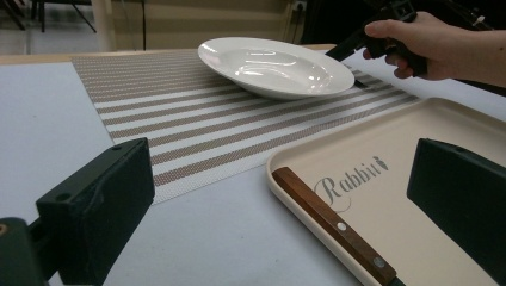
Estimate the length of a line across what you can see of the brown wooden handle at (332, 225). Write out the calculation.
Actual span ≈ 1.3 cm
Opposite edges: (327, 232), (341, 217)
Span in pixels = √((341 − 327)² + (232 − 217)²) = 21 px
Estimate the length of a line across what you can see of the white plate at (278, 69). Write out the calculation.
Actual span ≈ 19.5 cm
Opposite edges: (198, 54), (351, 85)
Span in pixels = √((351 − 198)² + (85 − 54)²) = 156 px
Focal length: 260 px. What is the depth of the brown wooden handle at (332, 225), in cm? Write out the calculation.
Distance from the camera = focal length × actual span / span in pixels = 260 × 1.3 / 21 = 16.1 cm
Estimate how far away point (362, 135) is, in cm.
28.4
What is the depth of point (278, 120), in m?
0.287
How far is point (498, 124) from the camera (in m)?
0.355
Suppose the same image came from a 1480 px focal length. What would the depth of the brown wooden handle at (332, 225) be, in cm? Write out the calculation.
Distance from the camera = focal length × actual span / span in pixels = 1480 × 1.3 / 21 = 91.6 cm
